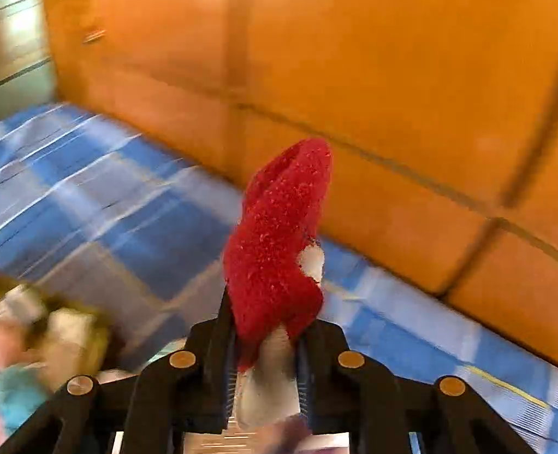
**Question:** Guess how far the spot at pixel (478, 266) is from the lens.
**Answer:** Roughly 0.371 meters from the viewpoint.

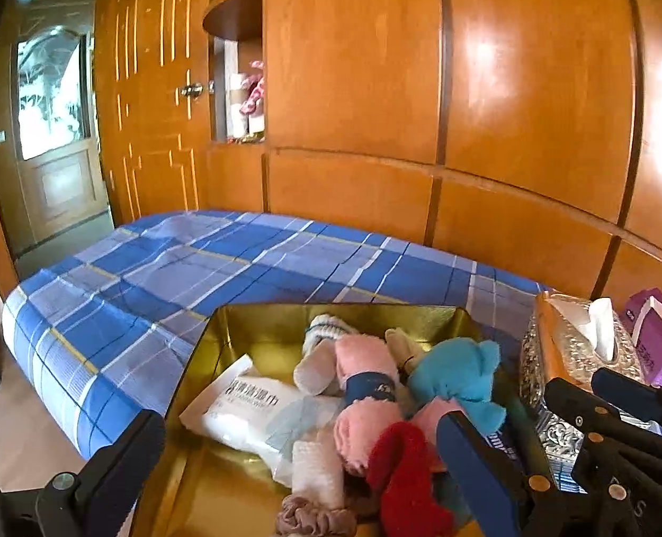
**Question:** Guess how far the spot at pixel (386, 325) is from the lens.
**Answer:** Roughly 0.350 meters from the viewpoint.

